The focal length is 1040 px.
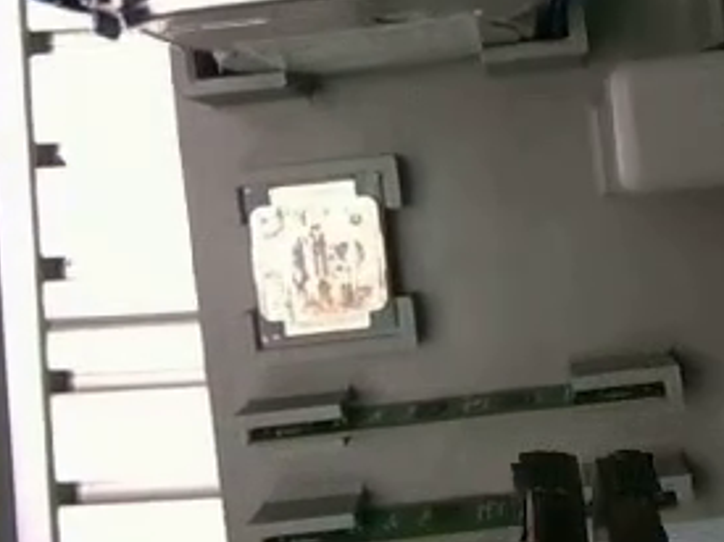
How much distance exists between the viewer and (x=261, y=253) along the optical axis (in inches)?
13.82

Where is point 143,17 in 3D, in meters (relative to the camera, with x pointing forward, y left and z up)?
(0.224, 0.045, 0.054)

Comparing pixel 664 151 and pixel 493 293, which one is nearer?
pixel 664 151

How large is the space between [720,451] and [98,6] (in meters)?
0.244

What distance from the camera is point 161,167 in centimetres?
37.4

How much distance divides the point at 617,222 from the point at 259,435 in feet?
0.449

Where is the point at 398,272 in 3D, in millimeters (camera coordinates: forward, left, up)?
(357, -13, 0)

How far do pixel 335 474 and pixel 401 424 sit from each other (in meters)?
0.039

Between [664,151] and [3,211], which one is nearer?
[664,151]

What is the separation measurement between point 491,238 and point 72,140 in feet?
0.494

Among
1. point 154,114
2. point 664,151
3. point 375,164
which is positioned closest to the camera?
point 664,151

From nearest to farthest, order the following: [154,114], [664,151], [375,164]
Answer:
1. [664,151]
2. [375,164]
3. [154,114]

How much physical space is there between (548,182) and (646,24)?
63mm

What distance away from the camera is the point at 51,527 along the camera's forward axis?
15.50 inches

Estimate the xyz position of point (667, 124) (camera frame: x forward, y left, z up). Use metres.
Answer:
(0.210, -0.064, 0.031)

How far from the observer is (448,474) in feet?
1.188

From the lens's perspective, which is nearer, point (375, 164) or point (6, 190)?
point (375, 164)

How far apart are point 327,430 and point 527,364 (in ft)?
0.230

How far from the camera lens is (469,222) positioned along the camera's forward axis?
0.352 metres

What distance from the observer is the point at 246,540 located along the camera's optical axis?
1.234 feet

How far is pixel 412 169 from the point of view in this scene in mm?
353

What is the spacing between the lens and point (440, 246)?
354mm

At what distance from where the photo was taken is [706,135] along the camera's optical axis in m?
0.209
